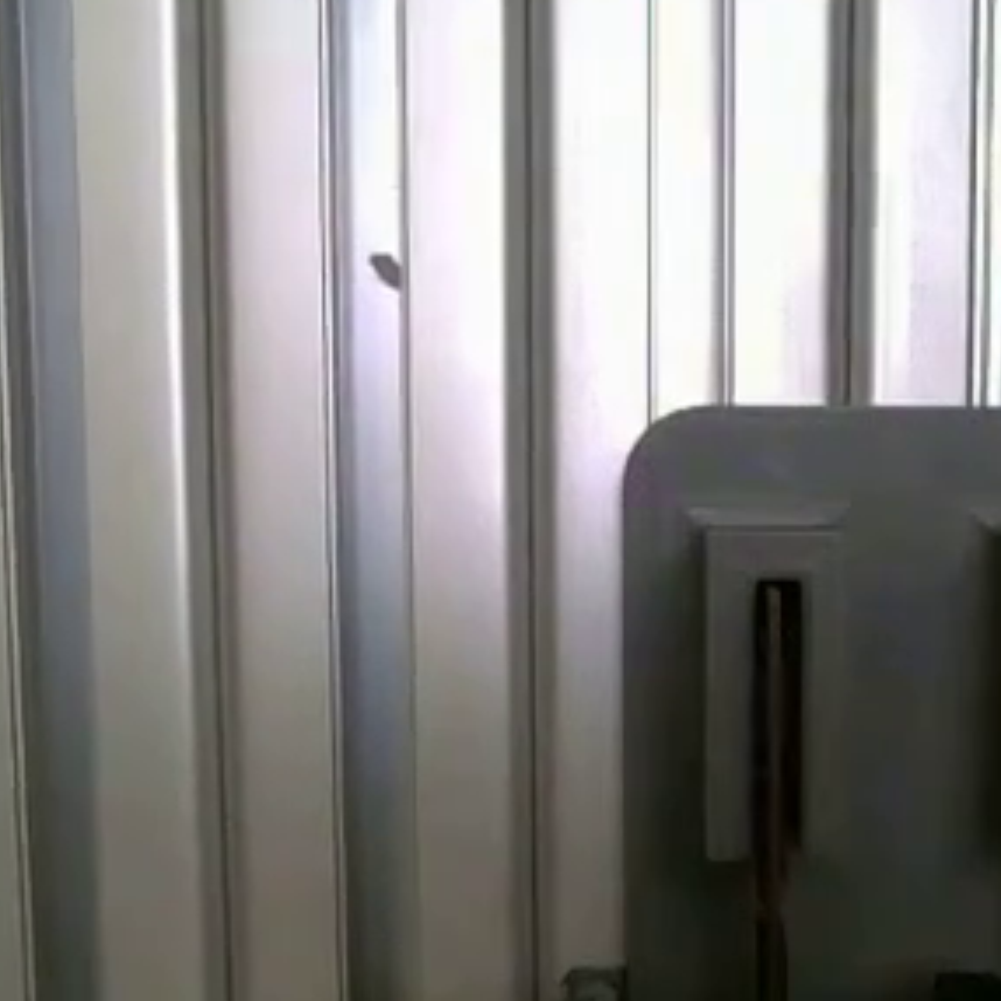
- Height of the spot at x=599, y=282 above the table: 0.0 cm
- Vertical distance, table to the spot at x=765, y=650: 2.7 cm
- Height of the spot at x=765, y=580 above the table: 2.8 cm
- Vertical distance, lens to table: 17.3 cm
